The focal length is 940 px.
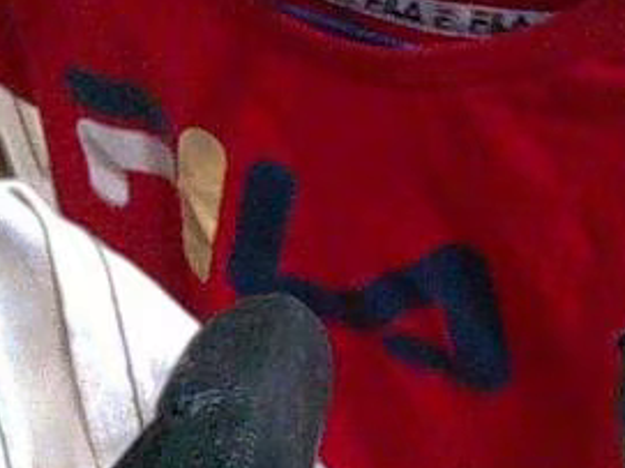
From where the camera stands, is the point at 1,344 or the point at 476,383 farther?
the point at 476,383

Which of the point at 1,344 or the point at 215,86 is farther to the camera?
the point at 215,86

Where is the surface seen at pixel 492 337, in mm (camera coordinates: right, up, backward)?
(73, -42, -377)

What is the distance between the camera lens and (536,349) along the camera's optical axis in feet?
1.20

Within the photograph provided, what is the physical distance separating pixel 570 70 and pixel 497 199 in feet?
0.20

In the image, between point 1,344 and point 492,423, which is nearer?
point 1,344

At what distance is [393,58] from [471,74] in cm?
2.9

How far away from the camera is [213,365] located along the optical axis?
0.08 m

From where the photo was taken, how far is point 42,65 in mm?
441

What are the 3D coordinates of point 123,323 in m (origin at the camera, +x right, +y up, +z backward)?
(-0.042, -0.020, -0.213)

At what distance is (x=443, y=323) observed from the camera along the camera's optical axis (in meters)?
0.39

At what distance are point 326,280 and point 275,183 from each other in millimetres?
49

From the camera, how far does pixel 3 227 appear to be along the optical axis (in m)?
0.21

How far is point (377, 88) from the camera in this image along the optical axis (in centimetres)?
33.3

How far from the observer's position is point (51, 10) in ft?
1.36

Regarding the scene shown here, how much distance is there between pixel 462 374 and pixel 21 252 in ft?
0.77

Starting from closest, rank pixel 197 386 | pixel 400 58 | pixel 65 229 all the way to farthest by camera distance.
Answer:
pixel 197 386
pixel 65 229
pixel 400 58

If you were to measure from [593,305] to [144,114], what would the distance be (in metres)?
0.21

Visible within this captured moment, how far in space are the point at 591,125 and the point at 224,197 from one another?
166 millimetres

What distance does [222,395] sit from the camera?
0.07 m

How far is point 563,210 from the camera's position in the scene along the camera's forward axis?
12.58 inches

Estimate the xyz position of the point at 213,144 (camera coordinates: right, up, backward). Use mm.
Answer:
(-40, 37, -392)

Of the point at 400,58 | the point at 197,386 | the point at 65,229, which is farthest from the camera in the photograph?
the point at 400,58
